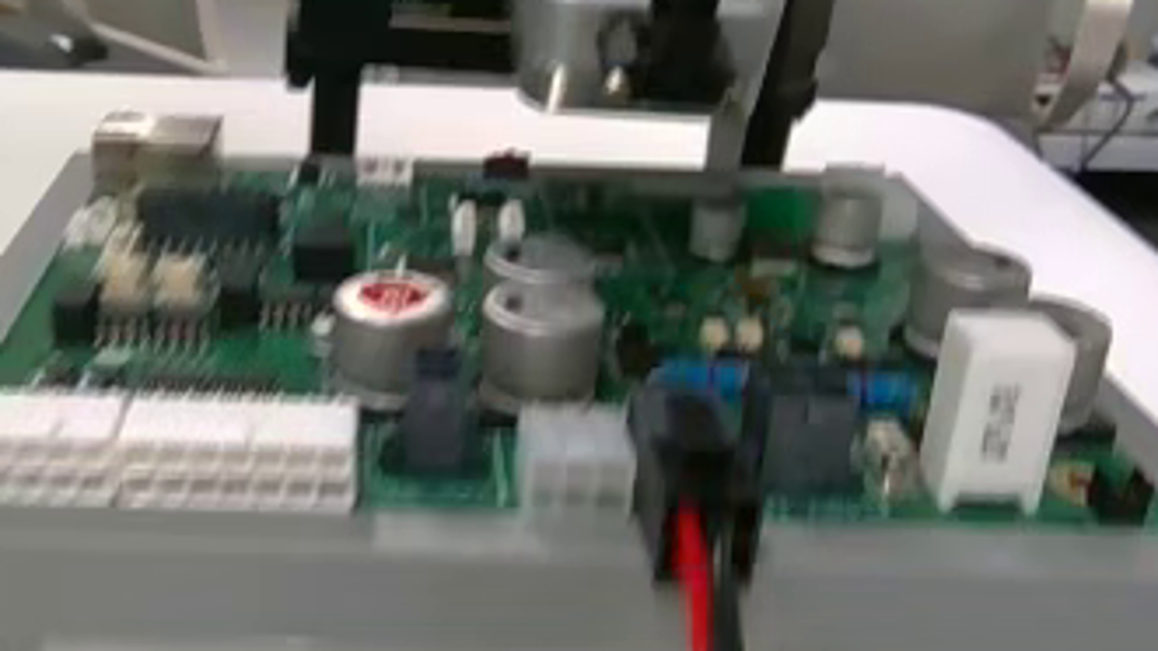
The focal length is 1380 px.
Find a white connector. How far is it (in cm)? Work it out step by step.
Position in the image: (162, 453)
Opposite edges: (120, 449), (354, 455)
Span in pixels = √((354 − 120)² + (455 − 449)²) = 234 px
Physical span ≈ 3.2 cm
Distance = focal length × physical span / span in pixels = 1380 × 3.2 / 234 = 18.9 cm
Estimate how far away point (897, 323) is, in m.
0.239
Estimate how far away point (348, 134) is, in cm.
32.1
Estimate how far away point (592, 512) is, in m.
0.184
